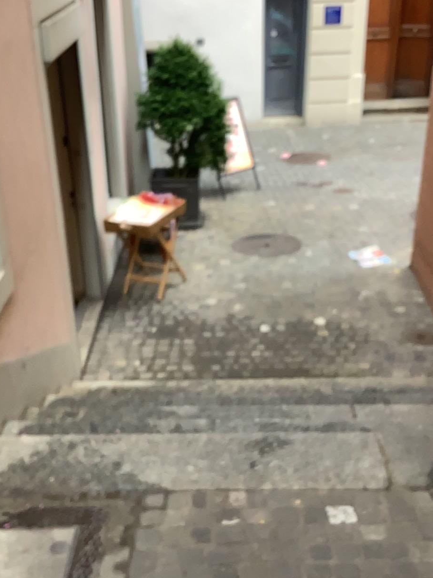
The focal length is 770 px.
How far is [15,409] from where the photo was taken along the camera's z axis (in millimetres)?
3971

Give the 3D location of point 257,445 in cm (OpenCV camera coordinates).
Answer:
(18, 67, 328)

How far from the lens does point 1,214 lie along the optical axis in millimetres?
4129

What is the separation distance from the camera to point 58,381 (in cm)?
467

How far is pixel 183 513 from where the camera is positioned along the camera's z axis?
2.86 meters

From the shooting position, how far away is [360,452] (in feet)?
10.5

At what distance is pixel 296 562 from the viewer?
2.60 meters

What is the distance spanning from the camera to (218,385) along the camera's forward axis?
475 centimetres

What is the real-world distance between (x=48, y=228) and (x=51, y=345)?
2.29 feet

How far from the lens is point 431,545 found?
2664mm

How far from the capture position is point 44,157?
14.6ft

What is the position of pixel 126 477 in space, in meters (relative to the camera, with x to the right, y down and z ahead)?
(-0.36, 0.76, 3.07)

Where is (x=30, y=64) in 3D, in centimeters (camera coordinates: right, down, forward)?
(-104, -125, 436)
